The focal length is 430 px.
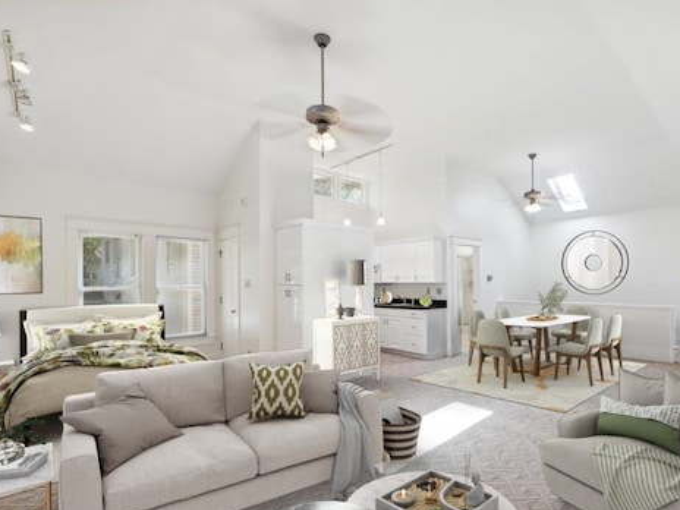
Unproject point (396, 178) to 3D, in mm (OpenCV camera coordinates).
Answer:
(1115, -1460, 8194)

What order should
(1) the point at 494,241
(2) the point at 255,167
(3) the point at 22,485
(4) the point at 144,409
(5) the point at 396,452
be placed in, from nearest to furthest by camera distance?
(3) the point at 22,485, (4) the point at 144,409, (5) the point at 396,452, (2) the point at 255,167, (1) the point at 494,241

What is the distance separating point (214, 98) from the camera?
5439 mm

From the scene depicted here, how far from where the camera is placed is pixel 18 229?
18.6 ft

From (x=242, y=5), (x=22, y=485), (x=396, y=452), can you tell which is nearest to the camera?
(x=22, y=485)

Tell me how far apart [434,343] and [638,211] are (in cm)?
504

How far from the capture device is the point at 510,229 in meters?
8.91

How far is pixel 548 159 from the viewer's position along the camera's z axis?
23.8ft

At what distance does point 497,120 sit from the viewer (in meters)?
6.15

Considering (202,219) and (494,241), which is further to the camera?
(494,241)

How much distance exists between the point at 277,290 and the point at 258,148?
1948mm

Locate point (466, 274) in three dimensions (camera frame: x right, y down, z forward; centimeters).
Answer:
(270, 43, 876)

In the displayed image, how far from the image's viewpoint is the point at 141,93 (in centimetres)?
518

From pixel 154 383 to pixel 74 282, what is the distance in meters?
3.81

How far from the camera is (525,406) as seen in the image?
4361 mm

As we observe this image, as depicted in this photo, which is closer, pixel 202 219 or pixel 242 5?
pixel 242 5

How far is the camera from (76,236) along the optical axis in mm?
6065

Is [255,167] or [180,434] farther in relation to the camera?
[255,167]

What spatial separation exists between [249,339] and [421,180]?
4.13 meters

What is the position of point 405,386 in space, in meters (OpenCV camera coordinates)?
(0.87, 1.72, 5.44)

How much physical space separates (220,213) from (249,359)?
4.23 m

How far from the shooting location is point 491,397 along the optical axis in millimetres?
4735

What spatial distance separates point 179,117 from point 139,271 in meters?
2.32
